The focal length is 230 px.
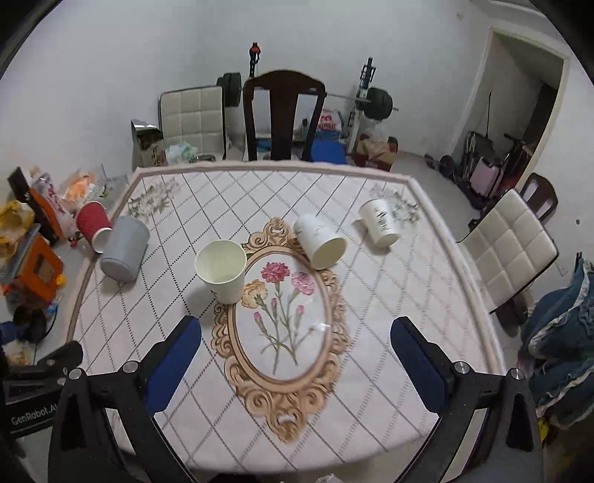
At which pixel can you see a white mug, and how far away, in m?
[379,222], 0.421 m

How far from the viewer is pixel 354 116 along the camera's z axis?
178.0 cm

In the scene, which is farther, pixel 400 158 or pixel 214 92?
pixel 400 158

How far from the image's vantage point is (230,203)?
48.0cm

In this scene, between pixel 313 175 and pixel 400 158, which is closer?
pixel 313 175

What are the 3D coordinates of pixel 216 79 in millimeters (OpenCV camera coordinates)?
(-720, -1582, 1559)

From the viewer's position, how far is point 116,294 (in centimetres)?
31.4

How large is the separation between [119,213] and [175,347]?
531 millimetres

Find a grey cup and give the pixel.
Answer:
(124, 248)

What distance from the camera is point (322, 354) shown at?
0.307 meters

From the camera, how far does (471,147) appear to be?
1915mm

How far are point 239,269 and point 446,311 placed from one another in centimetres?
38.7

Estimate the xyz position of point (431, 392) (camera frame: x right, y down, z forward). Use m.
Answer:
(0.055, 0.056, 0.067)

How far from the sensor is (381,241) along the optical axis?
16.72 inches

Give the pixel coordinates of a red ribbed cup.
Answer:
[93,226]

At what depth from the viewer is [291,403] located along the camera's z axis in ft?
0.846

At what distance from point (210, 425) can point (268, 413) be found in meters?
0.082

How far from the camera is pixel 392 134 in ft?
7.068

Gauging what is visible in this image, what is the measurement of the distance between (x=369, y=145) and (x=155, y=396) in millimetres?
2134

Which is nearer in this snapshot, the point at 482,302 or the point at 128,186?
the point at 482,302

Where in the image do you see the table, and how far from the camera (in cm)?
(371, 427), 23.9 cm
